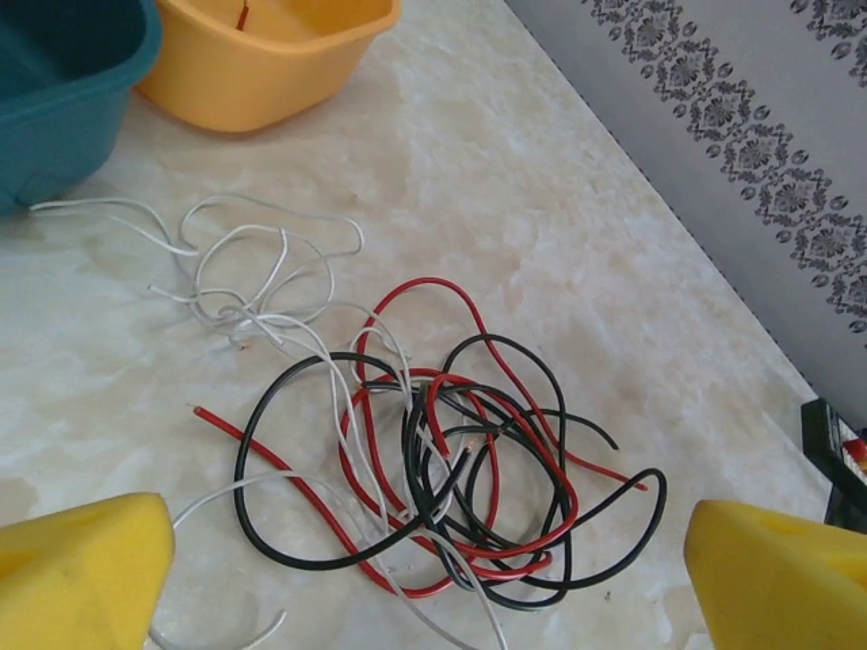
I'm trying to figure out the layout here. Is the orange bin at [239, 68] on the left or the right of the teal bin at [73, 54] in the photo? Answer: Right
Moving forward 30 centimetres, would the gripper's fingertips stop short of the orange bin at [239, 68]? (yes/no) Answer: No
